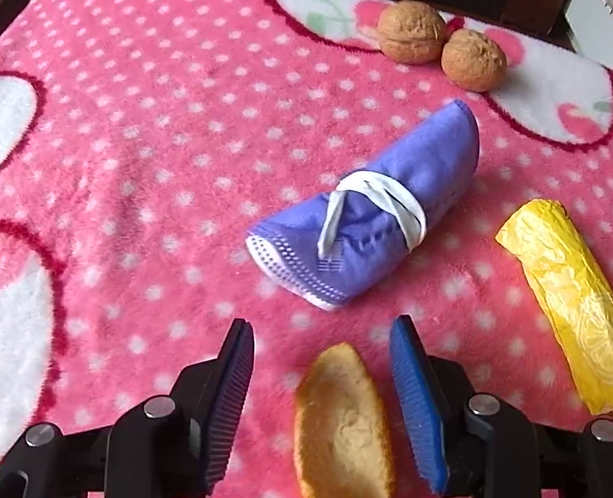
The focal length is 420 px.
pixel (520, 436) camera distance: 6.6cm
pixel (100, 53) to pixel (122, 204) straight line: 12.0cm
shallower of pixel (233, 9) and pixel (543, 34): pixel (233, 9)
pixel (122, 204) camera range: 16.5cm
real distance pixel (520, 436) to pixel (294, 476): 8.0cm
pixel (100, 53) depth (from camera): 21.2cm
